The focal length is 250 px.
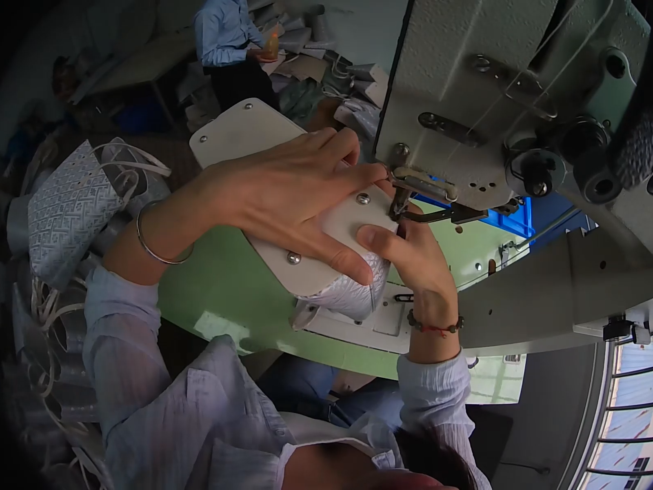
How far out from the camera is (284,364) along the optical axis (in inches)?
24.48

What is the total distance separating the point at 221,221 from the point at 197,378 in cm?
16.9

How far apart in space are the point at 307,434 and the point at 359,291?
0.189 meters

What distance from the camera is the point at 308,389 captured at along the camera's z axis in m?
0.548

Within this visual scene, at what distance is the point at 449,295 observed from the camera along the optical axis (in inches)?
9.06

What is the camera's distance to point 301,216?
0.601 ft

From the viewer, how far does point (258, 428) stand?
21.3 centimetres

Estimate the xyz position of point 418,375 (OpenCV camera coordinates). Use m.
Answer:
(0.114, 0.166, 0.273)

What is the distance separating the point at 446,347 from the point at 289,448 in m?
0.202

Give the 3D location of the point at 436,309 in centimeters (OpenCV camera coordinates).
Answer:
(11.5, 6.8, 24.2)

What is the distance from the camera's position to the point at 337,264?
18.1 cm

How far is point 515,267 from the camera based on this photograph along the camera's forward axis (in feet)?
1.455

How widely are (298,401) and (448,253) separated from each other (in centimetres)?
59.4

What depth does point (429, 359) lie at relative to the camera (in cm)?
26.1

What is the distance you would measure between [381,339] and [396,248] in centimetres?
48.0

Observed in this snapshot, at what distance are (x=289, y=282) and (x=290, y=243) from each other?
36 millimetres

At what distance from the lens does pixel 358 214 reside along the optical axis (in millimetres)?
208

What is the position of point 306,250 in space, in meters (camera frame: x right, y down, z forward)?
(-0.015, 0.004, 0.182)
